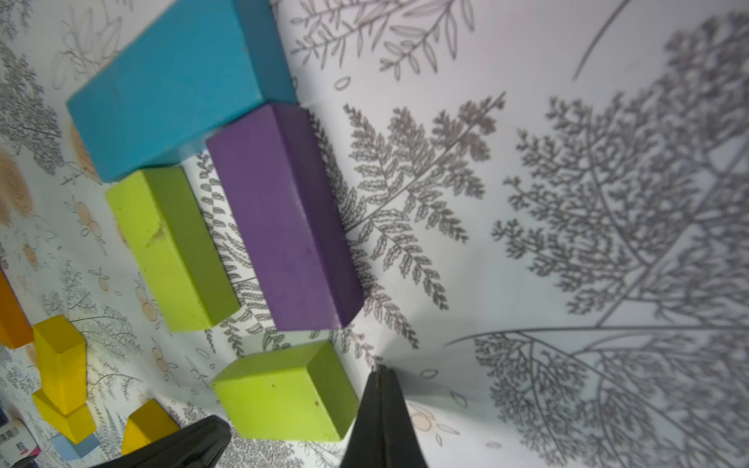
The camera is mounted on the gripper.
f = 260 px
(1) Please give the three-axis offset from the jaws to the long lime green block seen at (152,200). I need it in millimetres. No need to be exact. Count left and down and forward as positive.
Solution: (82, -56, 26)
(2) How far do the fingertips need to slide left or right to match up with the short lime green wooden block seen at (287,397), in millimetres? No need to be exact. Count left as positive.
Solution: 34
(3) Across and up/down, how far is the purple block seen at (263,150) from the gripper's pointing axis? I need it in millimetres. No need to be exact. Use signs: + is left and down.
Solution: (31, -76)
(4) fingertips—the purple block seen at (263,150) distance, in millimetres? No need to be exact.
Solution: 82
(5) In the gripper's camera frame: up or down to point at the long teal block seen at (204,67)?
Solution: up
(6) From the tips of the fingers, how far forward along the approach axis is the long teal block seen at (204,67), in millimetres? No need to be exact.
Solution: 17
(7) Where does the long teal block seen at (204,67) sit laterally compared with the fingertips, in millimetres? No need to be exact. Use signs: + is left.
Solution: 47
